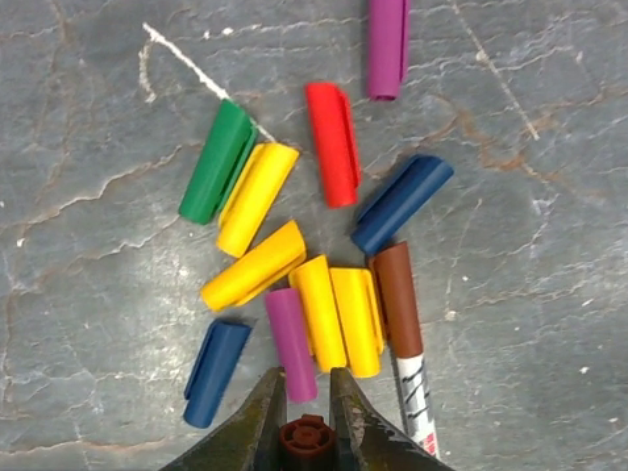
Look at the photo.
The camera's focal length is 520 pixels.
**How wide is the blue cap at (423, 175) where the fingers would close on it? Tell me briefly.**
Probably around 1.5 centimeters.

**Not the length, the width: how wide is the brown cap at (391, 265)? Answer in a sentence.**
I'd put it at 1.2 centimeters.

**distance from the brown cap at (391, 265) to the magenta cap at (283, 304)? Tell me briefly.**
Around 4.0 centimeters.

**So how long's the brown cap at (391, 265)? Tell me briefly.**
Looks like 4.0 centimeters.

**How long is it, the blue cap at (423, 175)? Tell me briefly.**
Best guess, 4.0 centimeters.

